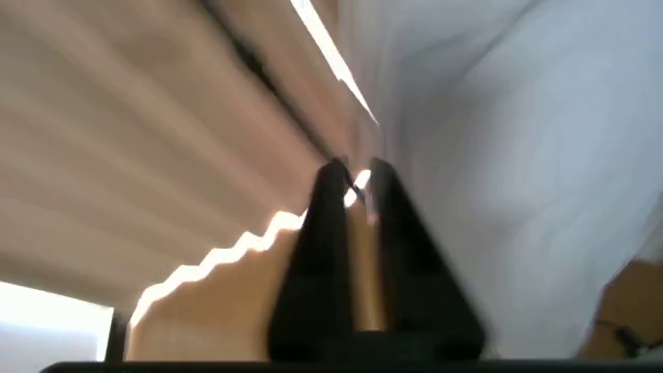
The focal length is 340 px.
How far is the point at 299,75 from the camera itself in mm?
884

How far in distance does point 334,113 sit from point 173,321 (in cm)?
107.3

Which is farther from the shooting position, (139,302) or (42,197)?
(139,302)

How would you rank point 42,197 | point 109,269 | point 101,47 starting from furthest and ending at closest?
point 109,269 → point 42,197 → point 101,47

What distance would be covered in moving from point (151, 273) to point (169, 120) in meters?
0.785

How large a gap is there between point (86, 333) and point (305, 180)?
1.091 metres

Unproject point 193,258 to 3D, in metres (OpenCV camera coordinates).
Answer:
(-0.532, 0.290, 1.368)

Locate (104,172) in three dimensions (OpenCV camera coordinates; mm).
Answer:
(-611, -38, 938)

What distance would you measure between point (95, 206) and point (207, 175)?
1.132 feet

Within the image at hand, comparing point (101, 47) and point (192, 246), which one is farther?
point (192, 246)

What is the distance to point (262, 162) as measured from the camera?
106.4 centimetres

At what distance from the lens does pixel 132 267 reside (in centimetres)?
131.4

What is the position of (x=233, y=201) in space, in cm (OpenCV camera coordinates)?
(-31.4, 5.2, 116.5)

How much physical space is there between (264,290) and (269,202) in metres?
0.329

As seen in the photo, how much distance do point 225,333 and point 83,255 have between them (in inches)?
22.32

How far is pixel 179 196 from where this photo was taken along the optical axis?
1.080 metres

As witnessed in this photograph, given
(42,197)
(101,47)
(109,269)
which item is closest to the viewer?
(101,47)

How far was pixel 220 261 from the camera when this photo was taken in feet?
4.634

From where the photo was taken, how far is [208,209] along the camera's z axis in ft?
3.816

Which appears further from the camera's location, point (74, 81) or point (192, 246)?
point (192, 246)

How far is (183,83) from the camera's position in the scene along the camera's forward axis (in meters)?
0.807

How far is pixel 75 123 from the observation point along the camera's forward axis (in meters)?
0.808

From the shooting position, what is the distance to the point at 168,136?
3.000 feet
